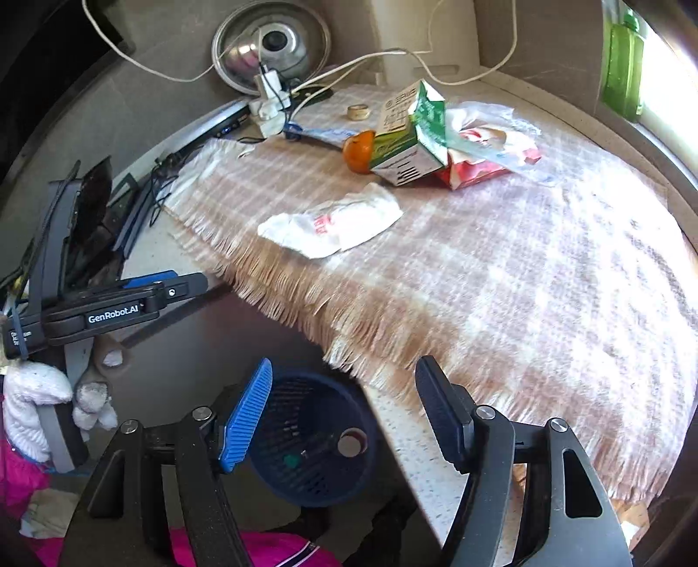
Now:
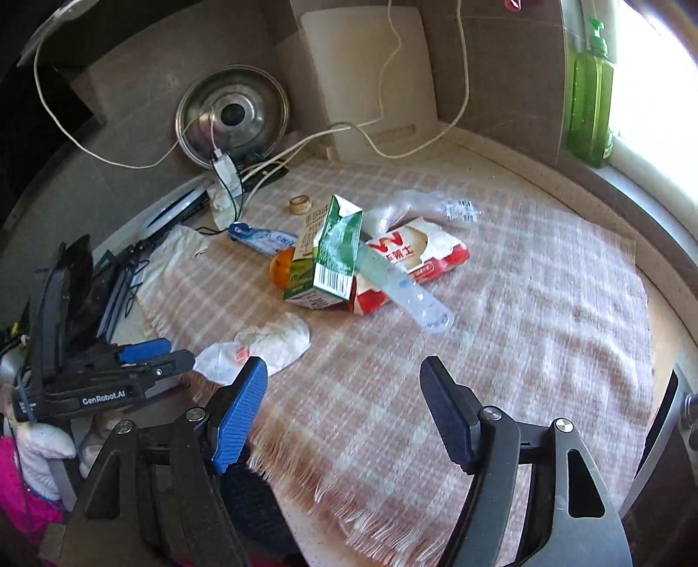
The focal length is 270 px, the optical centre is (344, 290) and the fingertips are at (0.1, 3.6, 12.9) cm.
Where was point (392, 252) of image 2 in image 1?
[474, 141]
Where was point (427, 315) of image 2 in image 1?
[535, 176]
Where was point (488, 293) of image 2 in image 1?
[562, 189]
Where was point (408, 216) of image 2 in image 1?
[477, 122]
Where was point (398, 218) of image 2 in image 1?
[468, 122]
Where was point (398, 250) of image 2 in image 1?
[478, 140]
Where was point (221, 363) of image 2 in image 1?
[295, 230]
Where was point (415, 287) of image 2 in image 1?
[513, 159]
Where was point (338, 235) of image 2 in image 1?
[429, 113]
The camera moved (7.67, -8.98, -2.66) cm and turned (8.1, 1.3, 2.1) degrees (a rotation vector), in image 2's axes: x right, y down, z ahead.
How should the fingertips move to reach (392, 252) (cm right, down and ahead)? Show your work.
Match in image 1: (474, 141)
Lens distortion: too large to triangulate
Depth ≈ 28.0 cm
Right of the camera = (x - centre x) · depth / focal length = (392 - 344) · 28.0 / 270 = 5.0 cm
Down from the camera = (y - centre y) · depth / focal length = (252 - 290) · 28.0 / 270 = -3.9 cm
Offset = (right, down, depth) - fingertips = (5.0, -3.9, 28.0) - (0.1, 3.6, 12.9) = (4.9, -7.5, 15.1) cm
Between the fingers? no
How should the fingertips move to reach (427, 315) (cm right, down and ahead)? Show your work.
Match in image 1: (535, 176)
Lens distortion: too large to triangulate
Depth ≈ 19.6 cm
Right of the camera ≈ 6.3 cm
Down from the camera ≈ 1.9 cm
Offset = (right, down, depth) - fingertips = (6.3, 1.9, 19.6) - (0.1, 3.6, 12.9) = (6.2, -1.7, 6.7) cm
Between the fingers? no
